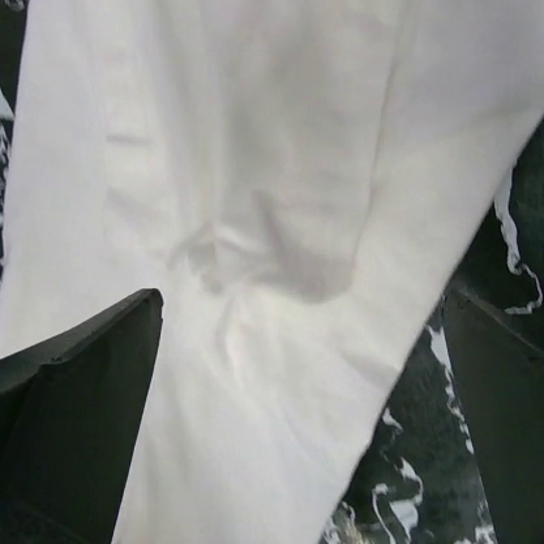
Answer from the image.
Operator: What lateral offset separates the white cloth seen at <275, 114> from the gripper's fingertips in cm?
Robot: 1.1 to the left
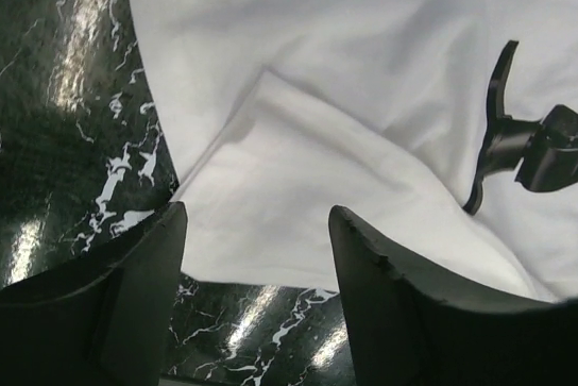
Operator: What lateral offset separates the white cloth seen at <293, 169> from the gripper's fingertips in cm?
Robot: 1.9 to the right
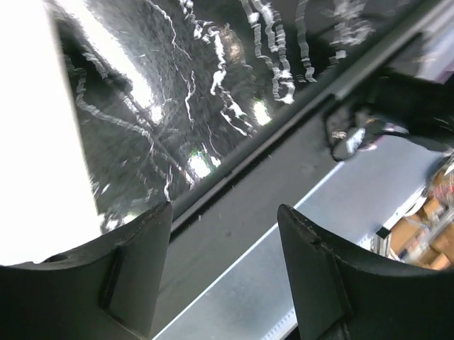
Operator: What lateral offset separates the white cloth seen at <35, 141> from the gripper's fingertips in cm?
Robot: 13.0 to the left
